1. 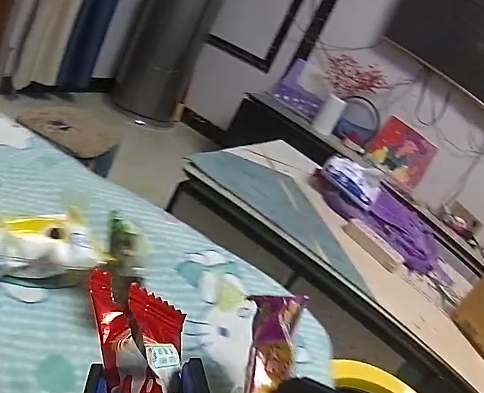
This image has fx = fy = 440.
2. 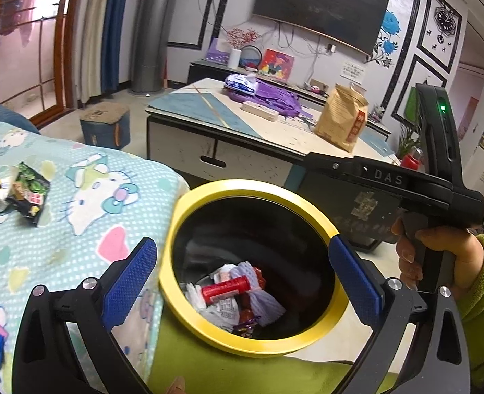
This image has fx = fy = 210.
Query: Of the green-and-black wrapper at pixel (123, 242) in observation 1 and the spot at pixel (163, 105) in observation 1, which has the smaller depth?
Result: the green-and-black wrapper at pixel (123, 242) in observation 1
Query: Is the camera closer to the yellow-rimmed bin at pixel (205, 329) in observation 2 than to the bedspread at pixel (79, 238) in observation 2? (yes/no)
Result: no
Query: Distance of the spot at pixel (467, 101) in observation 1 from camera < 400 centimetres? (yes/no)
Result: yes
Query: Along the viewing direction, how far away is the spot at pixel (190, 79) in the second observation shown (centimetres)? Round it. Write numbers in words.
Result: one hundred seventy centimetres
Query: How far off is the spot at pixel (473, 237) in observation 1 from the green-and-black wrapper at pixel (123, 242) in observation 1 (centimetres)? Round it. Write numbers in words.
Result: two hundred twenty-five centimetres
